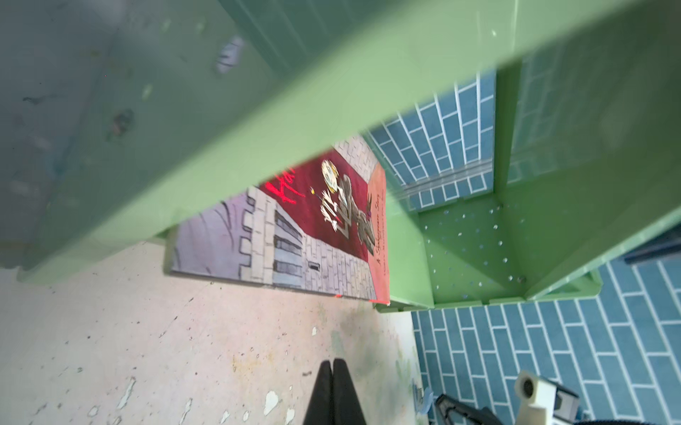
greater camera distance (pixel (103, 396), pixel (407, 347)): Pixel (407, 347)
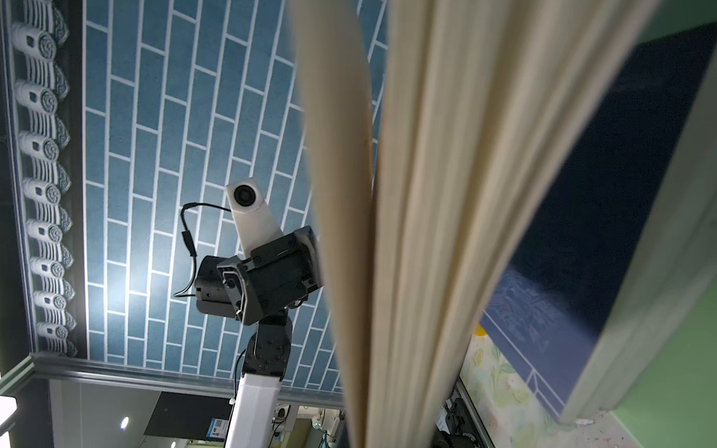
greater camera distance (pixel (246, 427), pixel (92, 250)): Pixel (92, 250)
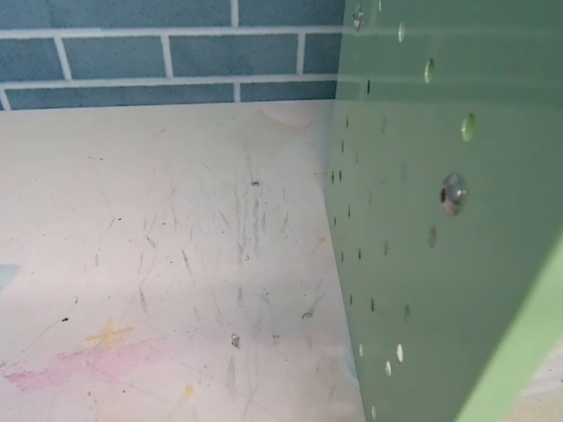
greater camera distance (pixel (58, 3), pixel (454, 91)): Pixel (58, 3)
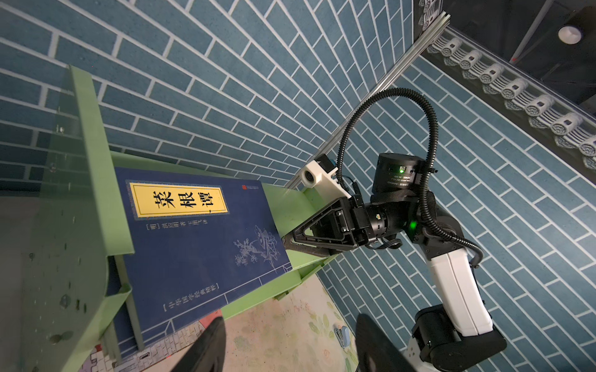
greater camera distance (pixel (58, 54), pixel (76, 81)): Pixel (58, 54)
